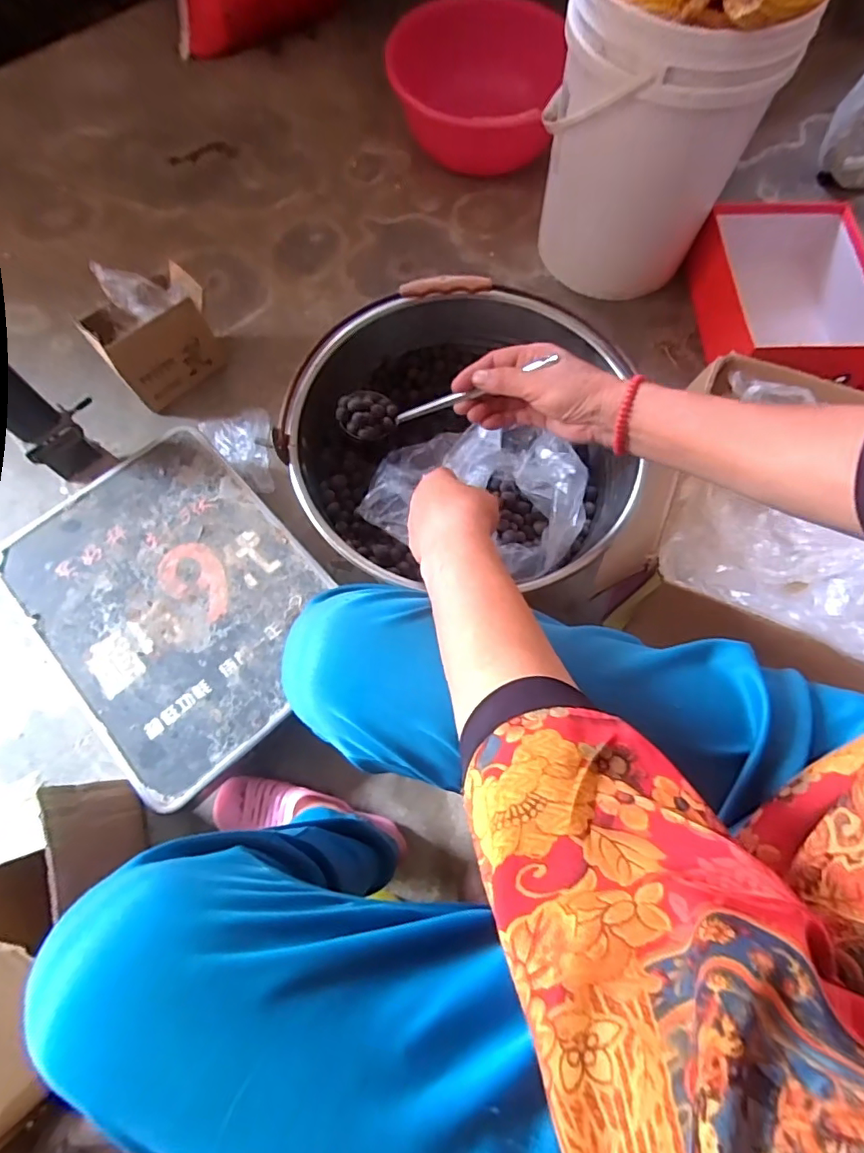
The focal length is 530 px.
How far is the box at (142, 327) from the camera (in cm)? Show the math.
Edges: (92, 261), (195, 389)
Physical size: about 24.9 cm
Apparent size = sqrt((195 - 92)^2 + (389 - 261)^2) = 164 px
Distance from the camera = focal length * physical size / apparent size = 530 * 24.9 / 164 = 80.5 cm
